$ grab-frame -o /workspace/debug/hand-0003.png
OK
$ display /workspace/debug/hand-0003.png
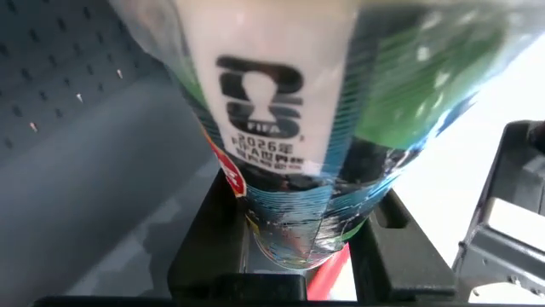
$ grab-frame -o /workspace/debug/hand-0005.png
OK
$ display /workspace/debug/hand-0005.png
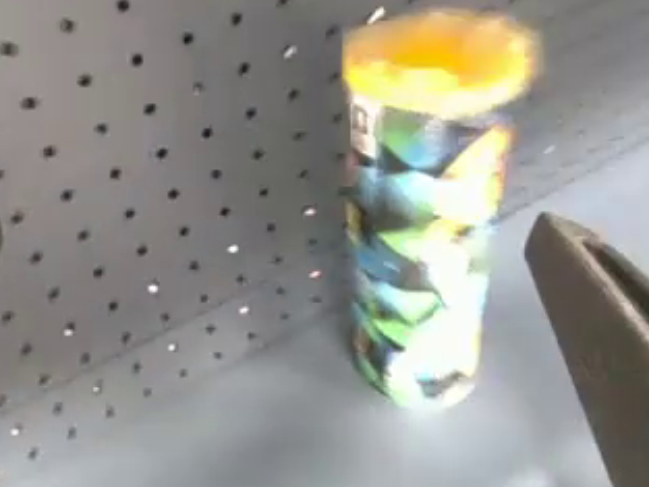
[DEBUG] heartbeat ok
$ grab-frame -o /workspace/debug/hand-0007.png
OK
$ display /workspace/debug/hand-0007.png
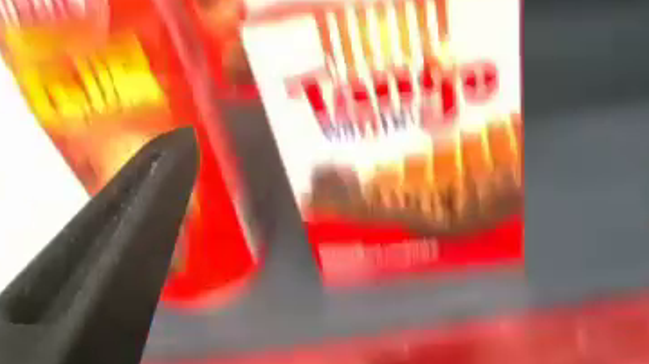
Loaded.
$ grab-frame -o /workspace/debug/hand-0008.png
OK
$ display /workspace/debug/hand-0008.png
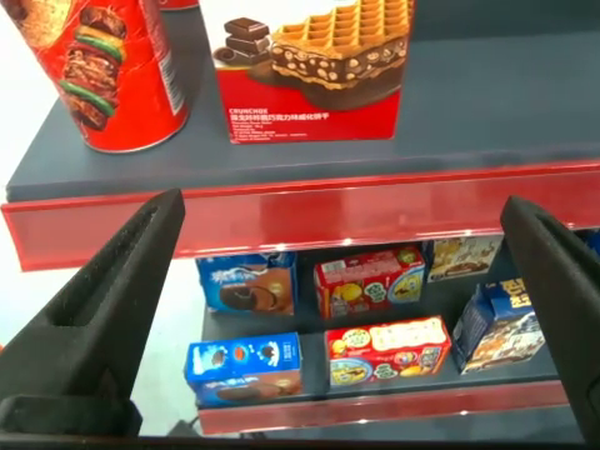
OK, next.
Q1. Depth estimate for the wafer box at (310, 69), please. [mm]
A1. 211 mm.

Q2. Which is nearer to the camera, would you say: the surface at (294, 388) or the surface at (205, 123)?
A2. The surface at (205, 123).

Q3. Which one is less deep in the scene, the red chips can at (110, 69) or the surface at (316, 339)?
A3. The red chips can at (110, 69).

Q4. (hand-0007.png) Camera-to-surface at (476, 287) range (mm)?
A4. 270 mm.

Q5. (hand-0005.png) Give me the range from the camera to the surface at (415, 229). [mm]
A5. 318 mm.

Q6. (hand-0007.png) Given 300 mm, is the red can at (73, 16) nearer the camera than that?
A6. Yes.

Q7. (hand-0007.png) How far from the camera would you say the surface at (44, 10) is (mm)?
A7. 227 mm.

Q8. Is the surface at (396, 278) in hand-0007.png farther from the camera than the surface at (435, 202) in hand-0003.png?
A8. No.

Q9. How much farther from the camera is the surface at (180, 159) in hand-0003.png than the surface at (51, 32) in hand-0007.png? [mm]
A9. 50 mm.

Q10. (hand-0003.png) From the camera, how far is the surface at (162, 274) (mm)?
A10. 223 mm.

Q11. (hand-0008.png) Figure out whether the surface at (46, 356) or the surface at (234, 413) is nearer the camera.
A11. The surface at (46, 356).

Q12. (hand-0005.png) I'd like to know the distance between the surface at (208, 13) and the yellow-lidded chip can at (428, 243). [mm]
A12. 141 mm.

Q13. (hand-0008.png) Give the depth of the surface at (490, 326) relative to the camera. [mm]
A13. 457 mm.

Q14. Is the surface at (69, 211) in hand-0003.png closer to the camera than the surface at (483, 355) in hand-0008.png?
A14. Yes.

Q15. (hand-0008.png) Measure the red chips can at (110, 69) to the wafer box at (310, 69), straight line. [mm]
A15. 105 mm.

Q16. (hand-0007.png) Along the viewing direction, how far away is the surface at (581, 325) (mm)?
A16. 248 mm.

